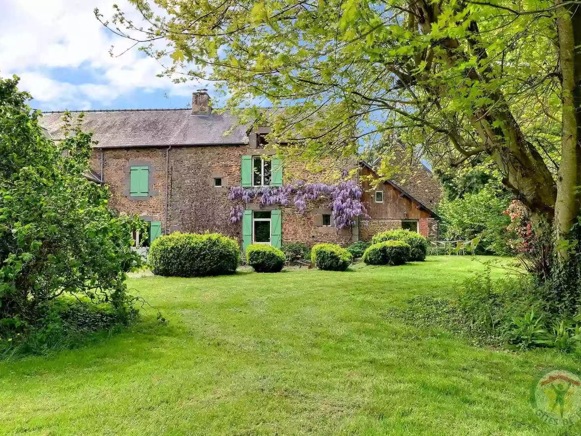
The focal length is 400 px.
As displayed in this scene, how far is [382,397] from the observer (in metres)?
2.89

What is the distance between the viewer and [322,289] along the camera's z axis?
762 cm

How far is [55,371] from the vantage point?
3.48 meters

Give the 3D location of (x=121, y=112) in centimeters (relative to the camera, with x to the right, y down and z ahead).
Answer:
(-785, -489, 1839)

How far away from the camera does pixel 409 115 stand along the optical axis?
581 cm

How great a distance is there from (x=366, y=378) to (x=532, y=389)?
1.27 meters

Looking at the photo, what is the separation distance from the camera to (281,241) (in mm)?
15746

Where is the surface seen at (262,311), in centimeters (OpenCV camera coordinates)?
(-41, 137, 583)

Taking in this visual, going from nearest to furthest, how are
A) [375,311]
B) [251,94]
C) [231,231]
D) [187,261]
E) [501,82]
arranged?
1. [501,82]
2. [251,94]
3. [375,311]
4. [187,261]
5. [231,231]

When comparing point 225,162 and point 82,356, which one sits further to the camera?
point 225,162

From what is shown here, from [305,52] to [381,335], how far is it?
3.19 meters

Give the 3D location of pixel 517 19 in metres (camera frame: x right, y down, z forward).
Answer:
(1.67, -1.46, 2.97)

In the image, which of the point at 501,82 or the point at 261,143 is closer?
the point at 501,82

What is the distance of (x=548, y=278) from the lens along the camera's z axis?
203 inches

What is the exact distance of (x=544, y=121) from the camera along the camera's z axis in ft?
19.5

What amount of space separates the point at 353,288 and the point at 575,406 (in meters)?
4.91

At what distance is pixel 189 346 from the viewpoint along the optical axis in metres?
4.17

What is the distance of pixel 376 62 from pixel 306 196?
33.8 feet

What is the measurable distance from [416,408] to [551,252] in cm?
354

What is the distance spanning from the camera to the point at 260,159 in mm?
16062

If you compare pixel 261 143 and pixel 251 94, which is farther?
pixel 261 143

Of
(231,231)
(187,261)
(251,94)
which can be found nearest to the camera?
(251,94)

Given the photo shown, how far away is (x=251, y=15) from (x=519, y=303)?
458cm
